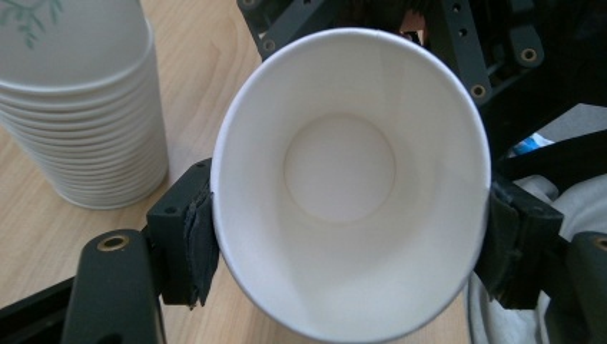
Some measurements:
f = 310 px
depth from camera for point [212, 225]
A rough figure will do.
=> The z-distance from the camera to point [212, 225] is 0.08 metres.
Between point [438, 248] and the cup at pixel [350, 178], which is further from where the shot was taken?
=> Ranking the cup at pixel [350, 178] and point [438, 248] by depth, the farther comes out as the cup at pixel [350, 178].
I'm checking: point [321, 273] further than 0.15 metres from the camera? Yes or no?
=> No.
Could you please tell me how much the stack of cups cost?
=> Sorry, the photo can't tell.
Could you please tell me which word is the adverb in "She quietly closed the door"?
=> The adverb is "quietly".
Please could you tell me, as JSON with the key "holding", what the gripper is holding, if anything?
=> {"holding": "white cup"}
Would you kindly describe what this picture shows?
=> A black gripper holds an empty white cup above a light wooden surface, with a stack of similar cups to the left and some pale fabric to the right.
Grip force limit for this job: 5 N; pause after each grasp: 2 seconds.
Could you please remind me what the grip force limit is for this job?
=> It is 5 N.
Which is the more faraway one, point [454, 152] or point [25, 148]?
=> Of point [454, 152] and point [25, 148], the more remote from the camera is point [25, 148].
